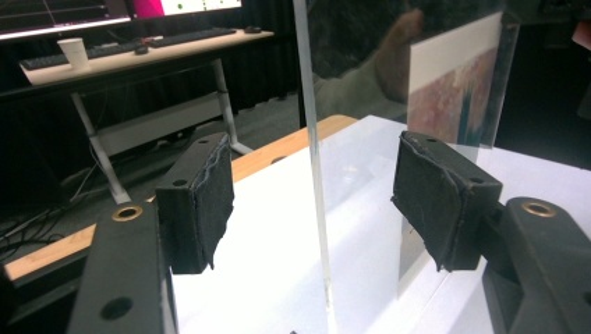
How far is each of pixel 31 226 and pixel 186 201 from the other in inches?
78.80

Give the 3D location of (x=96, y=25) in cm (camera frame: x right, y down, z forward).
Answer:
(-90.5, -64.6, 136.6)

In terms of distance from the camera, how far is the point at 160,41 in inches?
58.24

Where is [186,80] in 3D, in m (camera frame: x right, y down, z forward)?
(-0.695, -0.554, 1.913)

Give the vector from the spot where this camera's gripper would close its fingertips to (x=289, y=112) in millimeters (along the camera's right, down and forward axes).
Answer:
(-61, -481, 2550)

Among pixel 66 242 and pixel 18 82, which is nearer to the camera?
pixel 66 242

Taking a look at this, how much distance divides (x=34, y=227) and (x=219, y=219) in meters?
1.966

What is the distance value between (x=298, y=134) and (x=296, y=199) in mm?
270

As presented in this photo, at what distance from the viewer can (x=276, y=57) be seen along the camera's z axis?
264.8 centimetres

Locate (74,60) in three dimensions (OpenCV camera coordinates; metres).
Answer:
(-0.788, -0.381, 1.069)

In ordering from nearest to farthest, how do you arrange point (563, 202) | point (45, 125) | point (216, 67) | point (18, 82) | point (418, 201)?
point (418, 201) < point (563, 202) < point (18, 82) < point (45, 125) < point (216, 67)

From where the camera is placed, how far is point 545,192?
0.422 m

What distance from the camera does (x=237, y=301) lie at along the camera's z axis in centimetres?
30.9

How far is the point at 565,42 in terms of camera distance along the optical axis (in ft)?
0.829

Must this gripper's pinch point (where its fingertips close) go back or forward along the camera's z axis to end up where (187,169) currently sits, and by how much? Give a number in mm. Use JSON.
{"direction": "back", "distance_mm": 24}

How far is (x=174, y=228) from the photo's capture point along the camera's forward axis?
0.077 metres

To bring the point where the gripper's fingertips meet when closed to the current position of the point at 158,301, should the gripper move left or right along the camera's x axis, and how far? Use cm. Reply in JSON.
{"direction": "left", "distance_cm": 2.7}

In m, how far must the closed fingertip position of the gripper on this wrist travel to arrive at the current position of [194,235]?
0.048

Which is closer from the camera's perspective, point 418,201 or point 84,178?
point 418,201

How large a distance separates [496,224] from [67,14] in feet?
5.651

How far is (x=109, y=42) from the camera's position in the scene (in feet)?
4.696

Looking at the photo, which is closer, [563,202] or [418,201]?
[418,201]

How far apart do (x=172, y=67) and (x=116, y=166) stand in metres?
1.199

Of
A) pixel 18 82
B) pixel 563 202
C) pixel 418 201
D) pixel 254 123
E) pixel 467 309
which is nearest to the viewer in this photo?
pixel 418 201

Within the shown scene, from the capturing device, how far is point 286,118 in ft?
8.238

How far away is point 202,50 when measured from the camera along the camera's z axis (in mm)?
1218

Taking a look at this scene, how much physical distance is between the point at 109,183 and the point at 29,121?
17.38 inches
